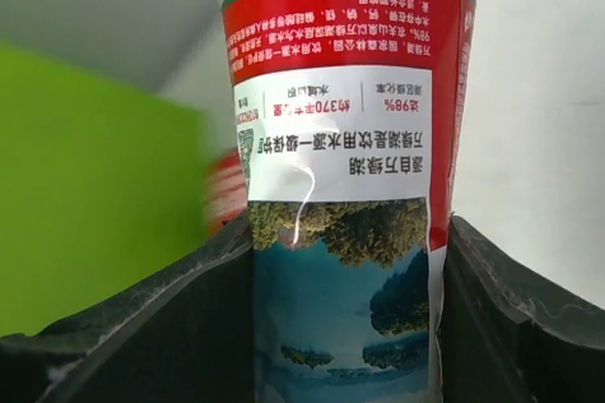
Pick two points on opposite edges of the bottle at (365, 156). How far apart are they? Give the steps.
True span ≈ 4.4 cm
Endpoints: (241, 156), (455, 156)
Span in pixels = 455 - 241 = 214 px
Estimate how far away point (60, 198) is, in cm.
29.5
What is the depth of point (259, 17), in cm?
10.7
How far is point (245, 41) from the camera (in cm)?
11.1
